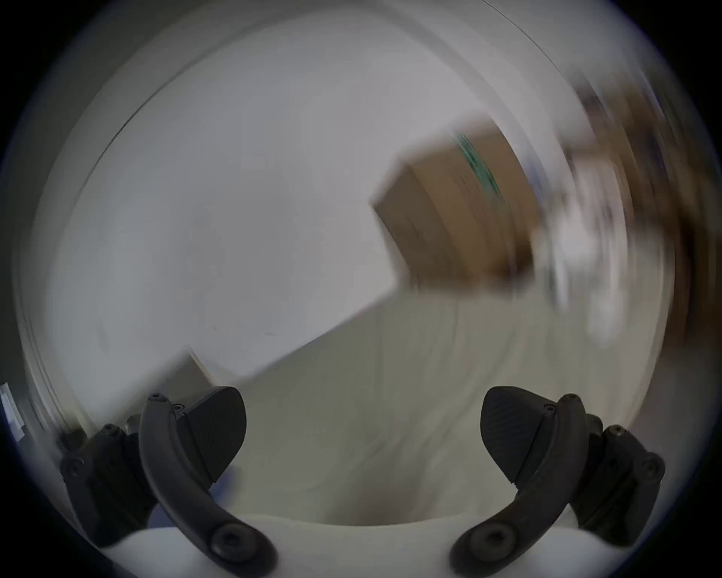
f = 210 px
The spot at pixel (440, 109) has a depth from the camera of 113.7 cm.
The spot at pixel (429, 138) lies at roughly 116.8 cm from the camera.
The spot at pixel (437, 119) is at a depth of 114.9 cm.
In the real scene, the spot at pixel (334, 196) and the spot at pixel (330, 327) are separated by 76.0 cm, point to point.
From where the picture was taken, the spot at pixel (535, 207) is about 67.6 cm away.
